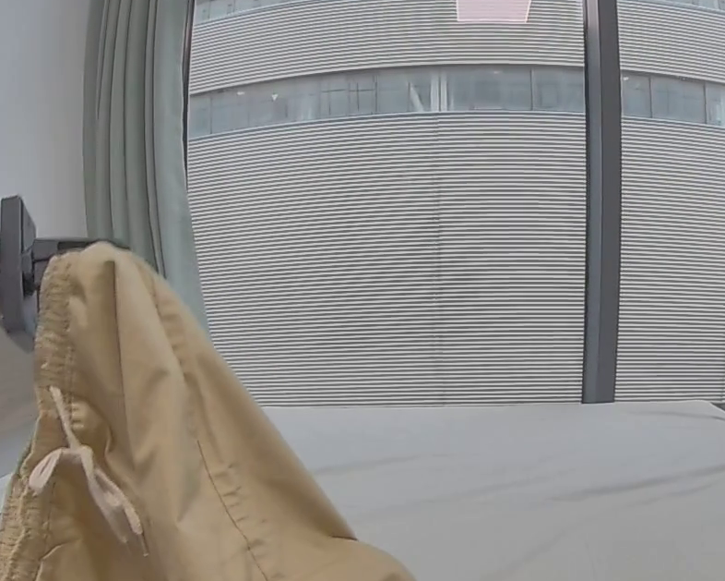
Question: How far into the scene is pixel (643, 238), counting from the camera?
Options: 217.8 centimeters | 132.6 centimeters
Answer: 132.6 centimeters

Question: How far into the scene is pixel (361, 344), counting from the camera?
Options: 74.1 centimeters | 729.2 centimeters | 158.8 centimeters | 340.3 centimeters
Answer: 158.8 centimeters

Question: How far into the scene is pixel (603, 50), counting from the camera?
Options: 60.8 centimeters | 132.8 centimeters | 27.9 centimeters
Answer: 132.8 centimeters

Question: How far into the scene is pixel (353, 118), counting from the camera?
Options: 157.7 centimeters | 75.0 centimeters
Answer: 157.7 centimeters

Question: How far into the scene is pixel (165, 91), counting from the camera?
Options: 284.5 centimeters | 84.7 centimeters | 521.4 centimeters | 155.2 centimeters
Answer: 155.2 centimeters

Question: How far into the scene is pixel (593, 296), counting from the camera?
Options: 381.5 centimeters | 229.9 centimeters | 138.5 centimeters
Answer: 138.5 centimeters

